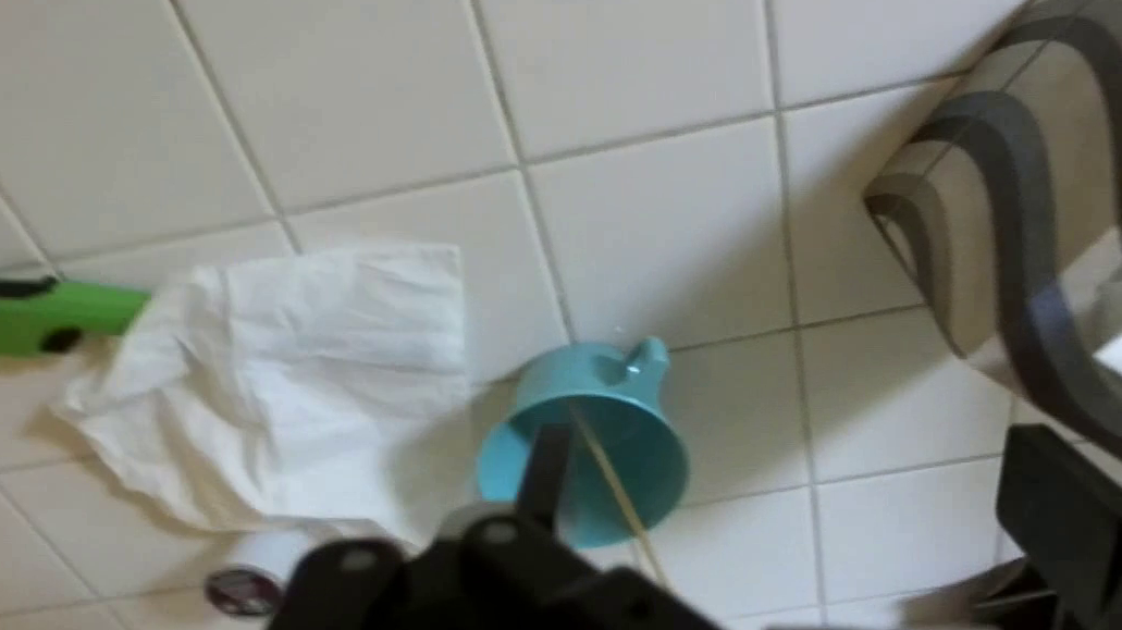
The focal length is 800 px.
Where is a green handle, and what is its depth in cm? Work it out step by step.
Location: (8, 320)
Edge pixels: (46, 275), (46, 354)
Span in pixels = 354 - 275 = 79 px
Real span ≈ 3.7 cm
Distance from the camera = focal length * real span / span in pixels = 800 * 3.7 / 79 = 37.5 cm
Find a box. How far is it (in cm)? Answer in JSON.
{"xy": [1085, 176], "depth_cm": 24.6}
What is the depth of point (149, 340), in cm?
35.9
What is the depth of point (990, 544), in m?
0.496
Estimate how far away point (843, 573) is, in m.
0.509
